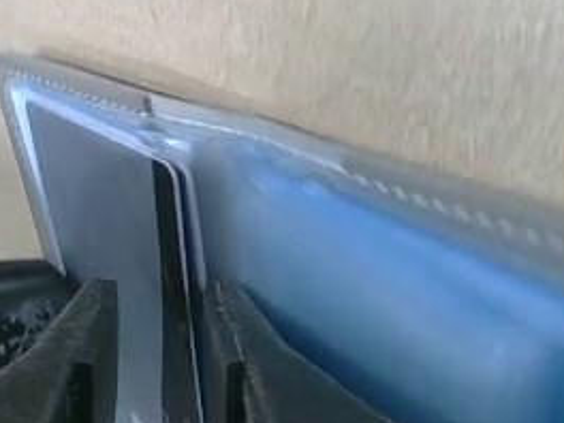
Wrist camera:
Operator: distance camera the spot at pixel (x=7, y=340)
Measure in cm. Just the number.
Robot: 17.6
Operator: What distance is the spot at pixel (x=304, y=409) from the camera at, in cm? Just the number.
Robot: 8.9
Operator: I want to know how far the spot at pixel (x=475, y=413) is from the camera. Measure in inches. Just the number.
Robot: 4.3
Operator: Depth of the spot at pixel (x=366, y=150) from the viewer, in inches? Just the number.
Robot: 4.7
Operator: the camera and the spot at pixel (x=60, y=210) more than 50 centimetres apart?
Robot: no
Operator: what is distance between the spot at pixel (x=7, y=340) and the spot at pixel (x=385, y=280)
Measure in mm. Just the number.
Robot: 97
